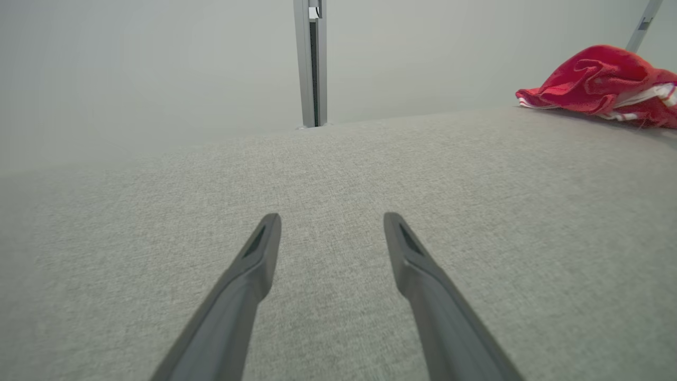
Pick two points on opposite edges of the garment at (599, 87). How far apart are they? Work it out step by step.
Physical size ≈ 8.9 cm
Edges: (595, 115), (606, 45)
Size in the image = sqrt((606 - 595)^2 + (115 - 45)^2) = 71 px
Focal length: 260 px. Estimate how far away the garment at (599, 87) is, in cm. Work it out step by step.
Distance from the camera = focal length * physical size / size in the image = 260 * 8.9 / 71 = 32.6 cm
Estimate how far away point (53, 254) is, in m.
0.154
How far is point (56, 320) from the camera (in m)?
0.119
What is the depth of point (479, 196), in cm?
19.1
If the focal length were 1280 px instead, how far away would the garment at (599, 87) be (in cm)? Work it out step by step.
Distance from the camera = focal length * physical size / size in the image = 1280 * 8.9 / 71 = 160.5 cm
